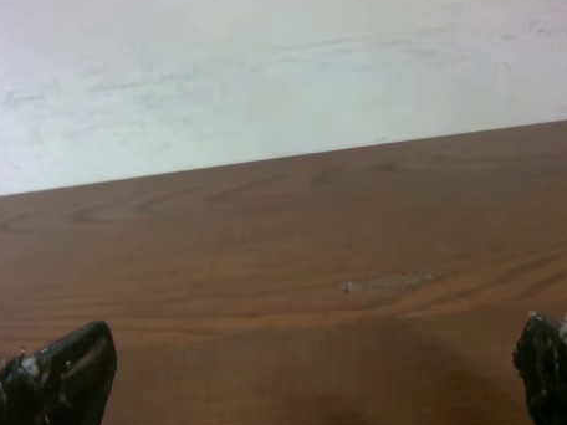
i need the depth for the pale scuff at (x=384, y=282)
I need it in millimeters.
349
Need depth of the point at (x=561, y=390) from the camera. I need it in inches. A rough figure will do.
3
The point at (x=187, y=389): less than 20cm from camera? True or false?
False
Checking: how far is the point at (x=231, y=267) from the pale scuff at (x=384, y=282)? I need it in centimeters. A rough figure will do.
15
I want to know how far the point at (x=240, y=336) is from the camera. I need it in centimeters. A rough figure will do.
33
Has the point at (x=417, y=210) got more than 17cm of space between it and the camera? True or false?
True
